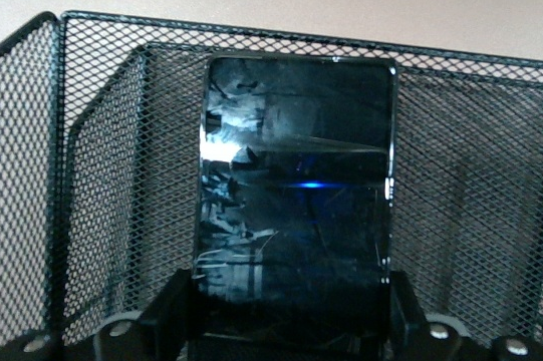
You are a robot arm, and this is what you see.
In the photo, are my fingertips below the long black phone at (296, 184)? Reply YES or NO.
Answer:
YES.
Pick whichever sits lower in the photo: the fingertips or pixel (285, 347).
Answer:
Pixel (285, 347).
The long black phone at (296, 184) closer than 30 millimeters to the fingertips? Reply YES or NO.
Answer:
NO.
